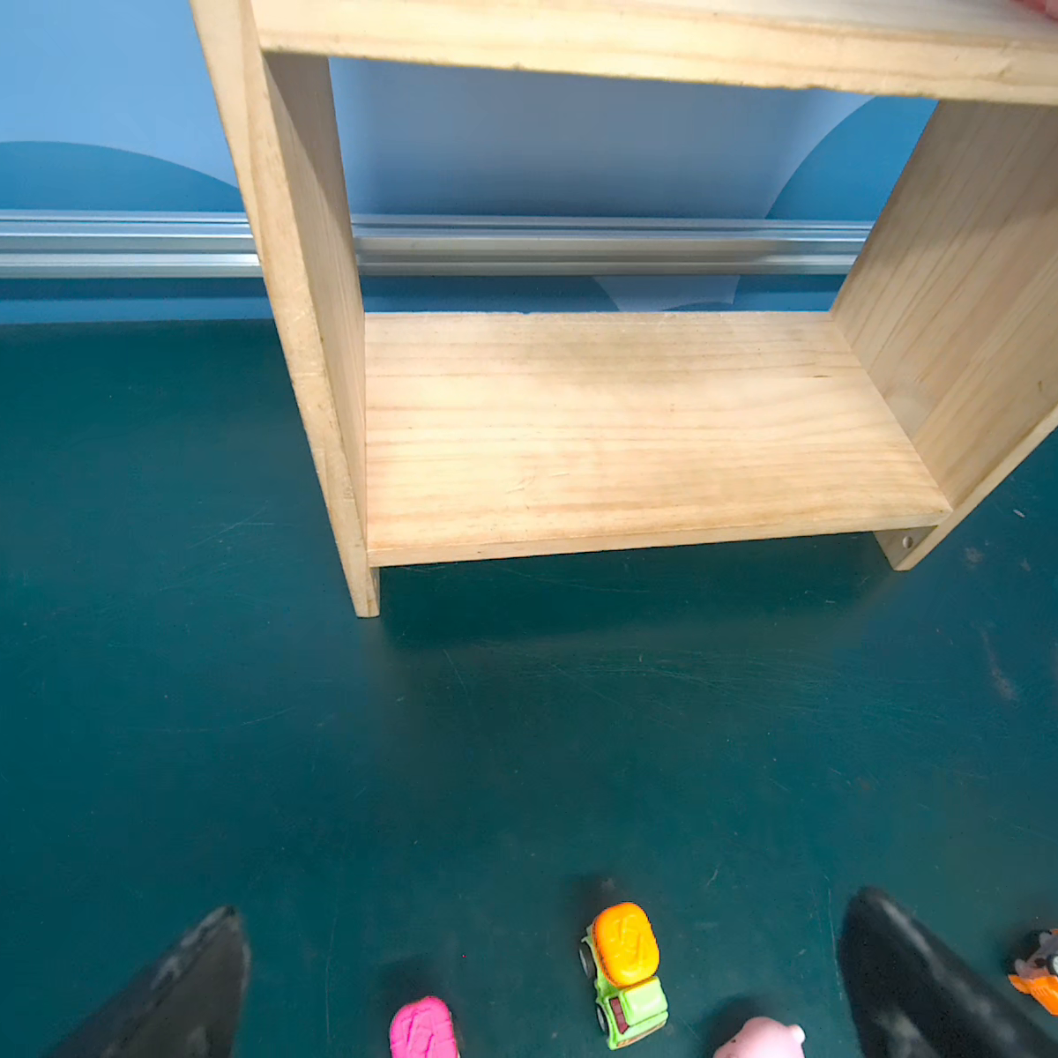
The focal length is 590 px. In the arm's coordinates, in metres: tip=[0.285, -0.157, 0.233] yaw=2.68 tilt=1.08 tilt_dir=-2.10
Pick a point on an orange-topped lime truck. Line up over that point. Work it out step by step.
Orange-topped lime truck: at (623, 975)
Spot straight below the gripper: (473, 997)
Error right in the image ≈ 0.064 m
Error up in the image ≈ 0.006 m
Image right, in the arm's axes = (cos(yaw), sin(yaw)) = (cos(2.68), sin(2.68)) = (-0.895, 0.445)
Image up, in the arm's axes = (-sin(yaw), cos(yaw)) = (-0.445, -0.895)
Move = error right × image right + error up × image up = 0.064 × (-0.895, 0.445) + 0.006 × (-0.445, -0.895) = (-0.060, 0.023) m
Goal = tip + move = (0.285, -0.157) + (-0.060, 0.023) = (0.225, -0.134) m
Length of the move = √((-0.060)² + 0.023²) = 0.064 m
Lined up before moving (within 0.02 m)? 0.064 ≥ 0.02, so no
